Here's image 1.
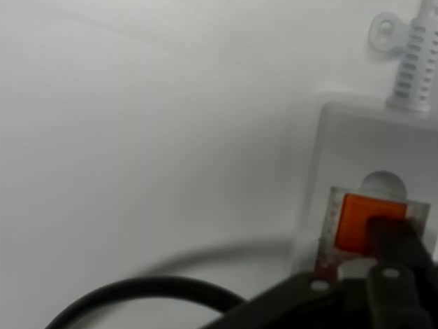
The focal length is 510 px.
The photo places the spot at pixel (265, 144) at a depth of 8.1 in.
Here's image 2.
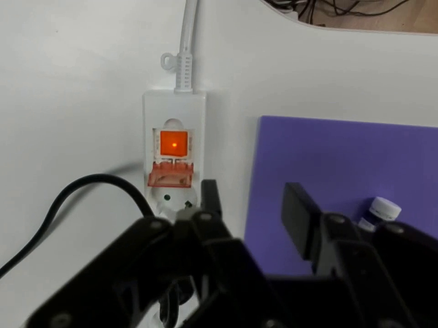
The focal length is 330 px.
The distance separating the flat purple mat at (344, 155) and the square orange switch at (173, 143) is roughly 6.2 in.
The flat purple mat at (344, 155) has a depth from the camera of 12.3 in.
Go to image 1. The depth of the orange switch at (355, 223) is 6.6 in.
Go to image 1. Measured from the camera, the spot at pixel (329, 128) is 6.3 in away.
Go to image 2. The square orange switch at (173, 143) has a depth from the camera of 10.3 in.
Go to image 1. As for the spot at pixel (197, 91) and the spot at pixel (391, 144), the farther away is the spot at pixel (197, 91).
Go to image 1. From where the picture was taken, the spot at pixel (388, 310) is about 3.9 in away.
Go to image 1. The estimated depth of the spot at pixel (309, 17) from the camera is 7.5 in.
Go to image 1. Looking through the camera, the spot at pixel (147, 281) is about 6.7 in away.
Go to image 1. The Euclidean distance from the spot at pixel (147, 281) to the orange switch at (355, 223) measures 2.8 in.
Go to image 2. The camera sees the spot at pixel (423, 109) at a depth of 11.9 in.
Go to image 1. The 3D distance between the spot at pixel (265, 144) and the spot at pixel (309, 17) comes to 2.0 in.
